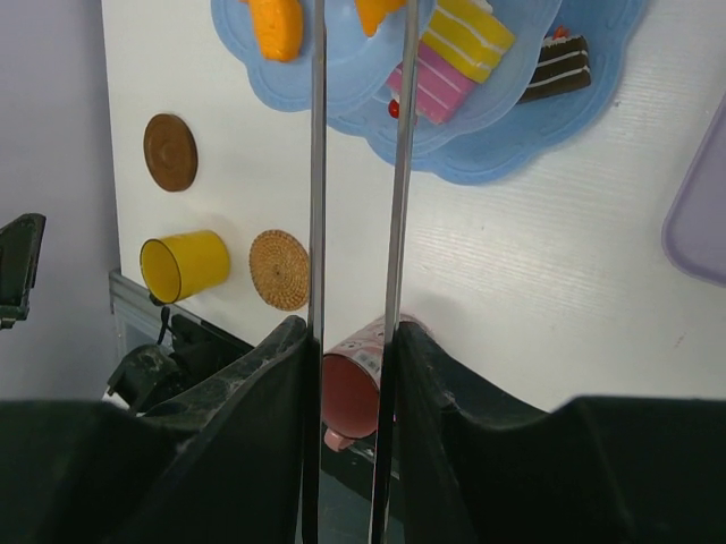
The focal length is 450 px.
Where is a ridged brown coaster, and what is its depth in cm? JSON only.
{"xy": [278, 257], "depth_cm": 56.6}
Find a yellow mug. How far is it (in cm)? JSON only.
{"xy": [183, 265], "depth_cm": 55.9}
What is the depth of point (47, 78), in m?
0.641
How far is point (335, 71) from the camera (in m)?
0.225
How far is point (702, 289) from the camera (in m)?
0.335
